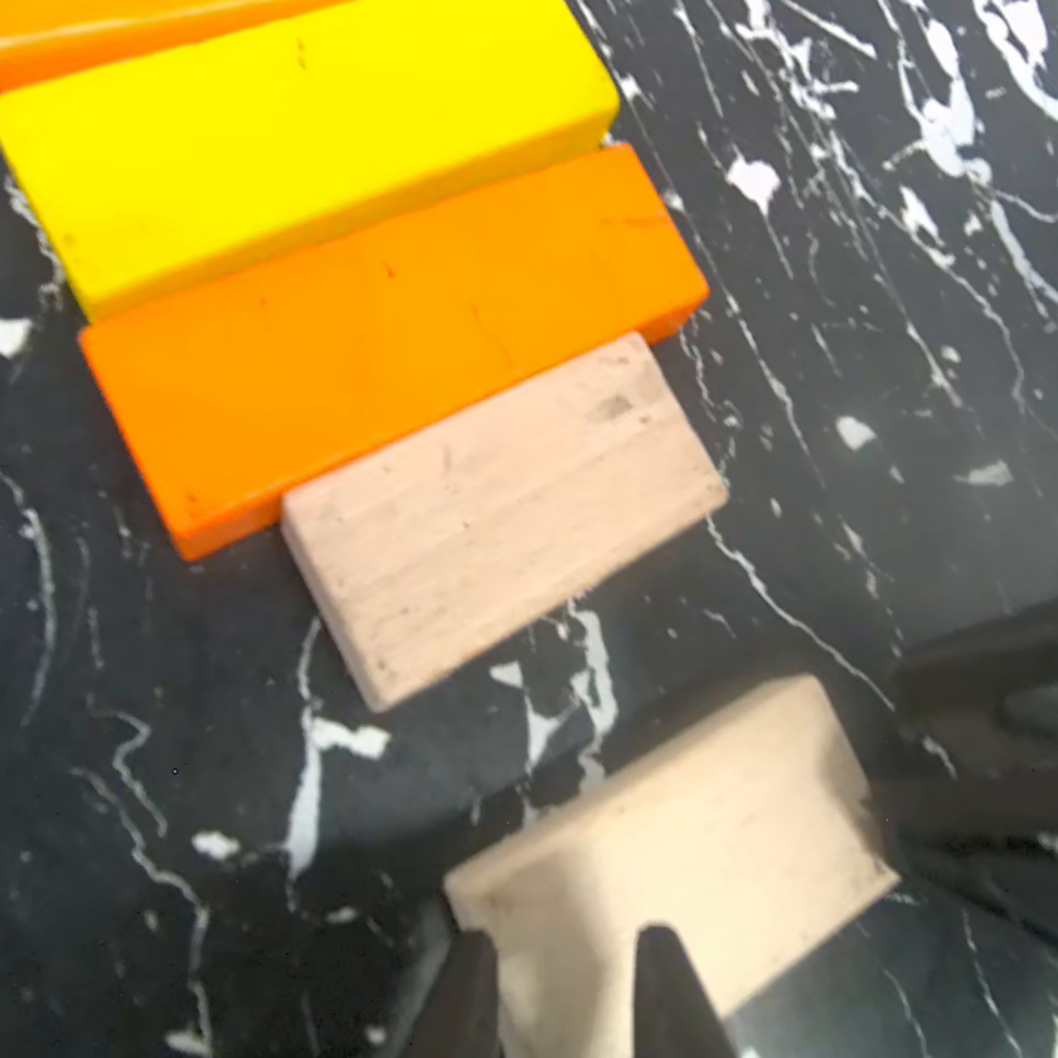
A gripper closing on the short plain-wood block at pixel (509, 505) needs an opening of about 0.03 m.
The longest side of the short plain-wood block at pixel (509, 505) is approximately 0.06 m.
